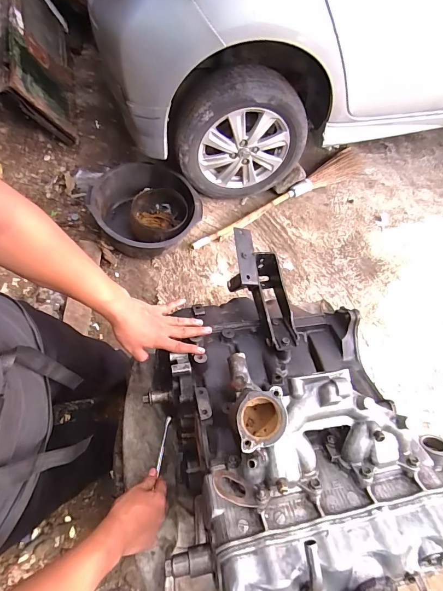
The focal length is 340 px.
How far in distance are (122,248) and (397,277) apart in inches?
48.26

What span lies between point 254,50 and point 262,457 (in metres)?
1.433

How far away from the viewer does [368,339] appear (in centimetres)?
143.6

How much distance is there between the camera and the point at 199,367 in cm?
56.4

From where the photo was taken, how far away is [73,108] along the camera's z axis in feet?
5.547

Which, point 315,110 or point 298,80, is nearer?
point 298,80

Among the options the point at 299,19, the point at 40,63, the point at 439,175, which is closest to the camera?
the point at 299,19

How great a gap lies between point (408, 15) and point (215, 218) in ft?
3.415

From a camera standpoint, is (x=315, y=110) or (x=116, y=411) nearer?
(x=116, y=411)

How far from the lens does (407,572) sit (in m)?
0.405

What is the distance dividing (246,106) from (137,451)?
1195 mm

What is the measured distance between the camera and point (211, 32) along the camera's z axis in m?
0.970

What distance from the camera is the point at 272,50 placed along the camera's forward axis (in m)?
1.292

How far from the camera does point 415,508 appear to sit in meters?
0.434

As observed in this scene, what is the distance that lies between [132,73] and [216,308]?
930 millimetres

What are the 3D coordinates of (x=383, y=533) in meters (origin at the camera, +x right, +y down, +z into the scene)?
(0.193, 0.283, 0.410)

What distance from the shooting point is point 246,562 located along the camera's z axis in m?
0.386

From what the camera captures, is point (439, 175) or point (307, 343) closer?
point (307, 343)

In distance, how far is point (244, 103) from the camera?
124.6cm

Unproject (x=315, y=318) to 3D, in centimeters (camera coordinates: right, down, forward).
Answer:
(18.1, 4.4, 65.5)

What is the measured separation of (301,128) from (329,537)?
1.399 m

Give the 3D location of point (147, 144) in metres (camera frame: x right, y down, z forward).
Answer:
(-0.293, -0.600, 1.349)

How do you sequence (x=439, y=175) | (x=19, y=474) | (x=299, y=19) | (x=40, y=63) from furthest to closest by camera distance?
(x=439, y=175), (x=40, y=63), (x=299, y=19), (x=19, y=474)
